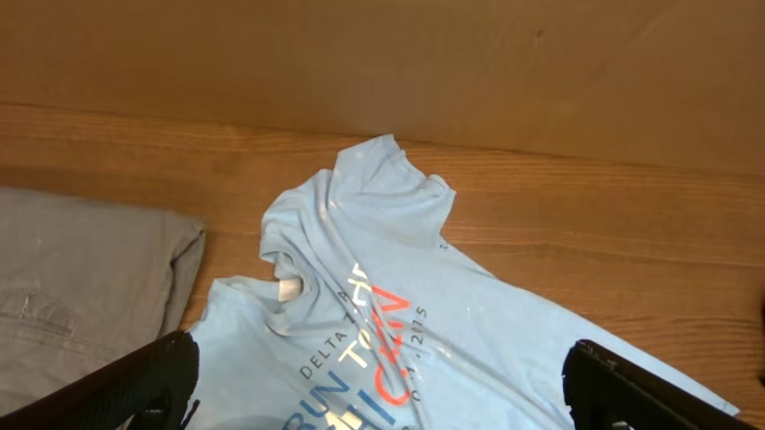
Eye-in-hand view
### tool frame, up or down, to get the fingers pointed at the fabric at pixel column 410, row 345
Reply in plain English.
To aim directly at the fabric at pixel column 410, row 345, the end effector must shift, in its own frame, down.

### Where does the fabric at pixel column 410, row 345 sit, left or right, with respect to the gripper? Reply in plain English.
The side of the gripper that the fabric at pixel column 410, row 345 is on is the right.

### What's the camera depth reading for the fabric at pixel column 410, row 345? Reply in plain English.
The fabric at pixel column 410, row 345 is at a depth of 494mm.

